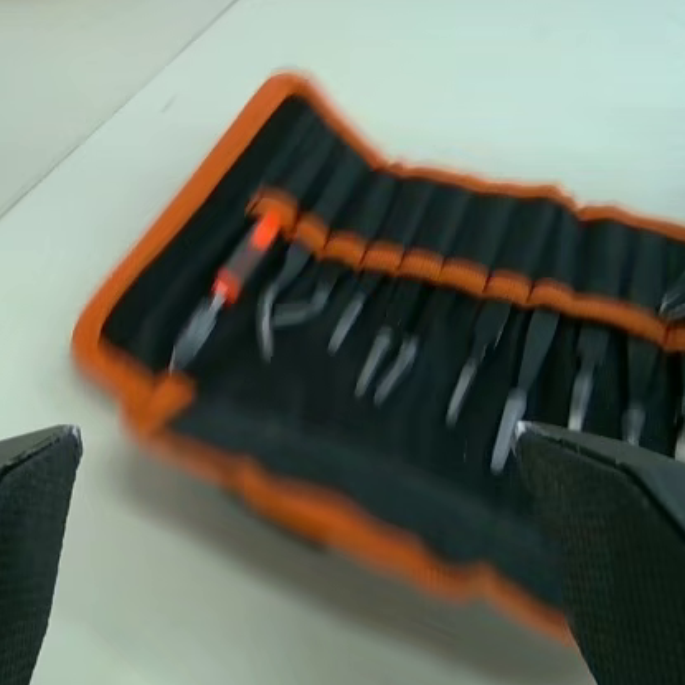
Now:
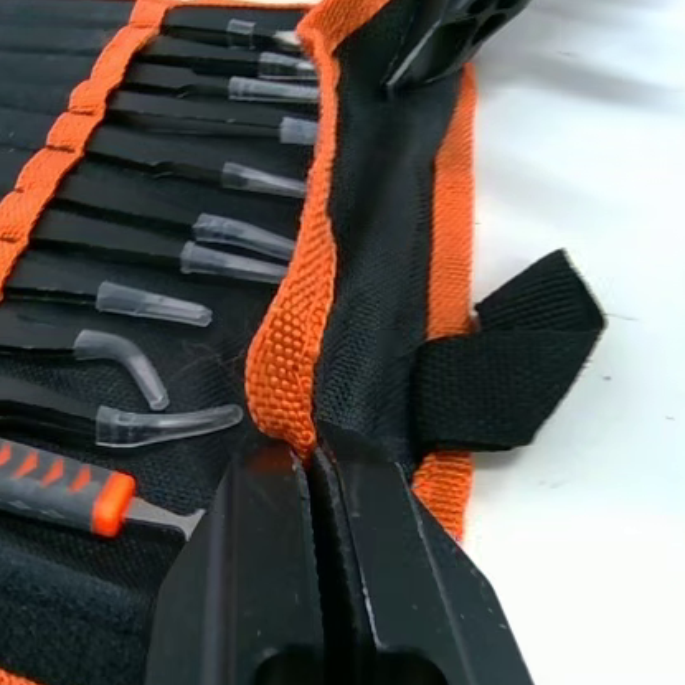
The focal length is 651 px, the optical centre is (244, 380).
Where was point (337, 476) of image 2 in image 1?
on the gripper
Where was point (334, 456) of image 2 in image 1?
on the gripper
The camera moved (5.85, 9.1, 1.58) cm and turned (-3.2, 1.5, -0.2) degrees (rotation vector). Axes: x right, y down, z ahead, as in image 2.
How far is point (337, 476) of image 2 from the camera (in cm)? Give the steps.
In image 1: it moves with the camera, so can't triangulate
Depth by eye: about 7.5 cm
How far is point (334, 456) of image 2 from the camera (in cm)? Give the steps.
In image 1: it moves with the camera, so can't triangulate
Depth by eye: about 7.9 cm
